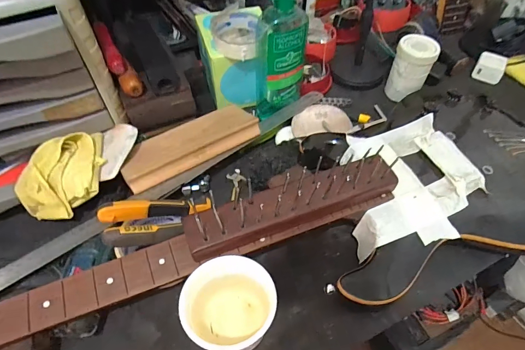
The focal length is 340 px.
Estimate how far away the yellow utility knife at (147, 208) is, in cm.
40.2
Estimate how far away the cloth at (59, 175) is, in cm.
45.7
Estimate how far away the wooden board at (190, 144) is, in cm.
49.1
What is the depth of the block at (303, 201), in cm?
39.2
